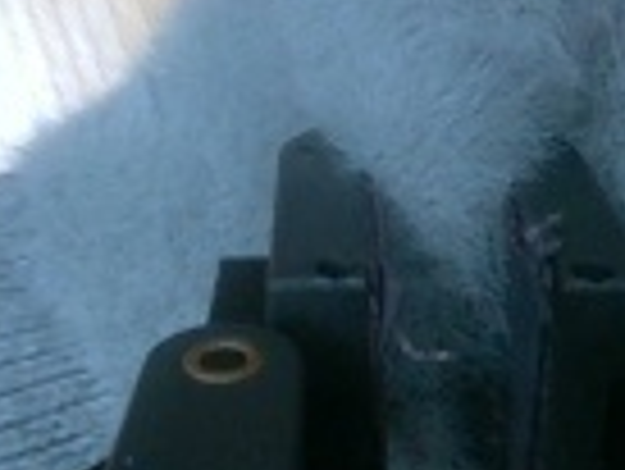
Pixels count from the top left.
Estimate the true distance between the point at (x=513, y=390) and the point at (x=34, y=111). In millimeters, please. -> approximately 112 millimetres
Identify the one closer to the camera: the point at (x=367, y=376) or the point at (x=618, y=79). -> the point at (x=367, y=376)
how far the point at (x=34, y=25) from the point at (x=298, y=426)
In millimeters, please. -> approximately 131 millimetres
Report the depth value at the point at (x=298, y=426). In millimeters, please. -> approximately 67 millimetres
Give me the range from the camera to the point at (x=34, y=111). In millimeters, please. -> approximately 173 millimetres
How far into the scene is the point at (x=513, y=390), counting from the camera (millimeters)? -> approximately 92 millimetres
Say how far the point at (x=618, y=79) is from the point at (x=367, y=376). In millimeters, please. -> approximately 50 millimetres
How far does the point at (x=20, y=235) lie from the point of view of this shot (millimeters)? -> approximately 167 millimetres
